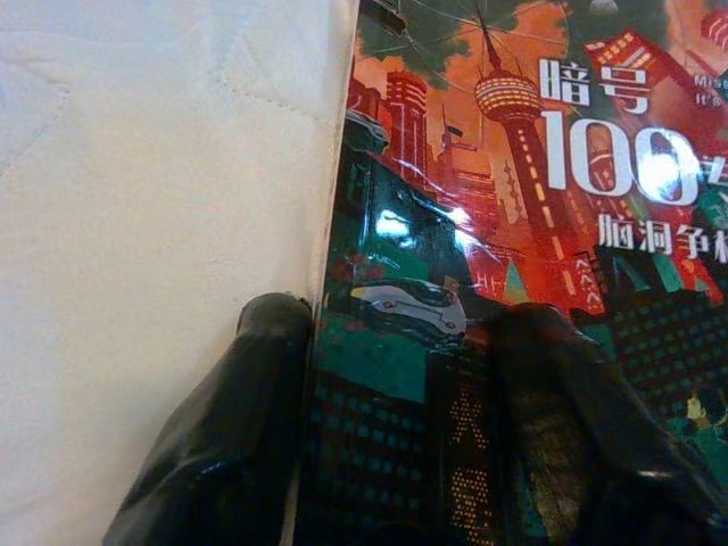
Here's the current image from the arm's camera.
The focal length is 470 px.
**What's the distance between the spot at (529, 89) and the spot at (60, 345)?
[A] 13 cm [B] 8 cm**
A

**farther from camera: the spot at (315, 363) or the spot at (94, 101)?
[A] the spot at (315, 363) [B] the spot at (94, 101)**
B

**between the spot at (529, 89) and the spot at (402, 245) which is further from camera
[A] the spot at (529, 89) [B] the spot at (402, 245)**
A

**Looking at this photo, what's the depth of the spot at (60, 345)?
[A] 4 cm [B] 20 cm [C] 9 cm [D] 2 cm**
C

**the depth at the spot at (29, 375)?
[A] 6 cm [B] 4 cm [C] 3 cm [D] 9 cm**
D

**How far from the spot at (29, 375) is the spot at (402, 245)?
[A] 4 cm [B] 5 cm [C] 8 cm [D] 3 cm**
C

